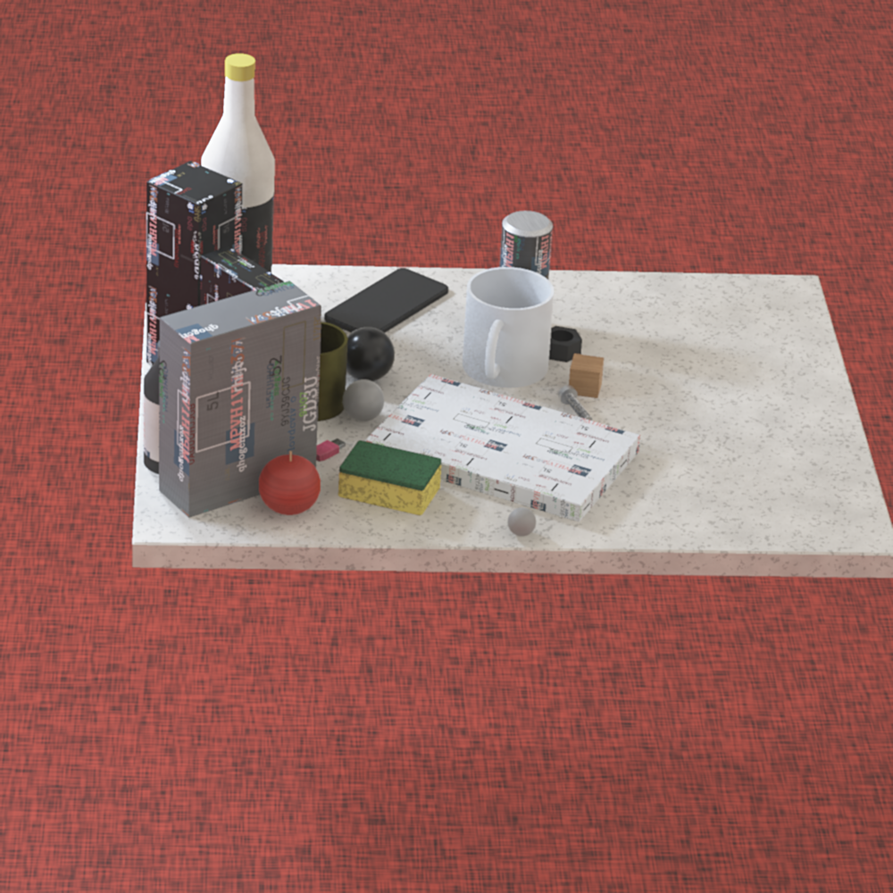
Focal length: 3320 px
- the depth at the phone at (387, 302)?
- I'd estimate 359cm.
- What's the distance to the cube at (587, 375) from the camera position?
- It's about 344cm away.
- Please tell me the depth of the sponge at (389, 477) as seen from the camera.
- Its depth is about 324cm.
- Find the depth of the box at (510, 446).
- It's about 333cm away.
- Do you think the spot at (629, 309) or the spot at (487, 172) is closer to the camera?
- It looks like the spot at (629, 309) is nearer.
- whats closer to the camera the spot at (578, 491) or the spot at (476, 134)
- The closer one is the spot at (578, 491).
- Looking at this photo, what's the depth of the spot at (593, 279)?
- Approximately 367cm.
